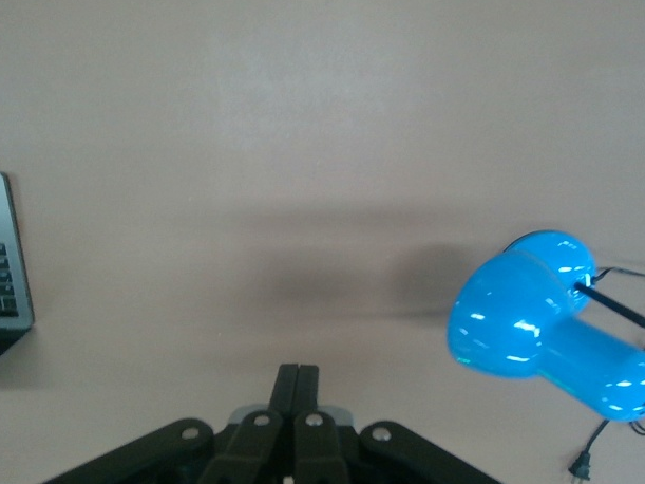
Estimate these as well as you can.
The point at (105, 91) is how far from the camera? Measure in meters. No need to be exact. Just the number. 0.49
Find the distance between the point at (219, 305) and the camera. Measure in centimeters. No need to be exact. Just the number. 56
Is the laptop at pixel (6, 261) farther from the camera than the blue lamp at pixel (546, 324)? Yes
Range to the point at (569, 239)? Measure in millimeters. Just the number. 530
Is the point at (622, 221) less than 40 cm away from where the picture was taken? No
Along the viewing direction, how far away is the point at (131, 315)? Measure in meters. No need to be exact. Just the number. 0.56
